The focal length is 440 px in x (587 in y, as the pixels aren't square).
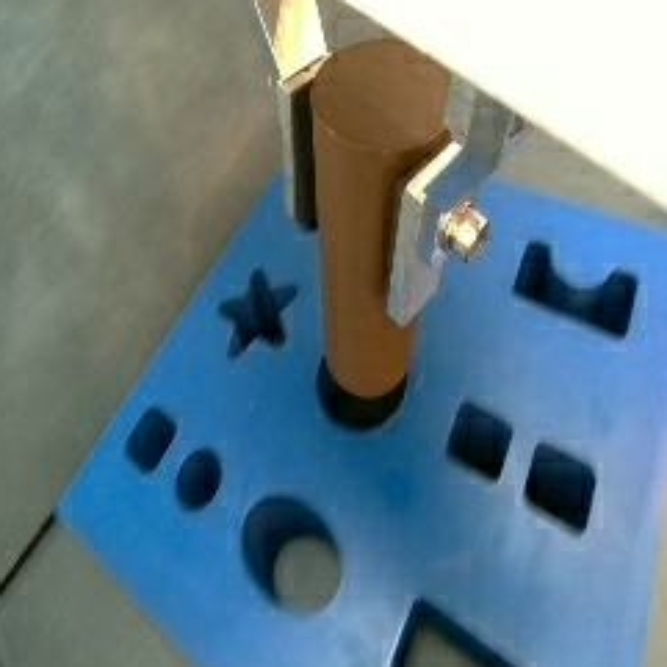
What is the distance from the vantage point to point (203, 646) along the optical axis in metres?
0.166

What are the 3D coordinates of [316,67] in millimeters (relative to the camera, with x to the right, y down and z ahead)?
(-5, -63, 137)

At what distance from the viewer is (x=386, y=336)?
17.5 cm

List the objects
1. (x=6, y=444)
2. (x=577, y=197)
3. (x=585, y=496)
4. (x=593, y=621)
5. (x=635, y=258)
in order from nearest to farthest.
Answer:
(x=593, y=621), (x=585, y=496), (x=635, y=258), (x=6, y=444), (x=577, y=197)

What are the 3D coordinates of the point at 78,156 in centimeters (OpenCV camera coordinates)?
(-16.0, -8.4, 26.8)

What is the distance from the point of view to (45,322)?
0.256 metres

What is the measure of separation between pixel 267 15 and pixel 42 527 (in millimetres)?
256

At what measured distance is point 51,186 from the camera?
0.260 m

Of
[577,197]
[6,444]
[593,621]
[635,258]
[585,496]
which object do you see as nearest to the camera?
[593,621]

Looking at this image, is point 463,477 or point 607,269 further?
point 607,269

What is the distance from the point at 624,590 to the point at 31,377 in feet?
0.987

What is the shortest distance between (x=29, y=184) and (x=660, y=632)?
0.366 metres

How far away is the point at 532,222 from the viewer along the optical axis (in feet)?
0.749

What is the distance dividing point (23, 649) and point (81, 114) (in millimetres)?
233

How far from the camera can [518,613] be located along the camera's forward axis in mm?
153

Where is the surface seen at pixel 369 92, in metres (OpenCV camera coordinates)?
(0.011, -0.055, 0.131)

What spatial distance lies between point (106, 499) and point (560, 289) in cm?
23.2

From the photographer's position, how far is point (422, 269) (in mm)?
138

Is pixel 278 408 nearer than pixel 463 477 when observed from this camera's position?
No

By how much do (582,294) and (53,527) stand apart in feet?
1.011

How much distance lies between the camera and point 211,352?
0.747ft

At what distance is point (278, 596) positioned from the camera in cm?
21.5

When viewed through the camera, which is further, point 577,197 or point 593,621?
point 577,197
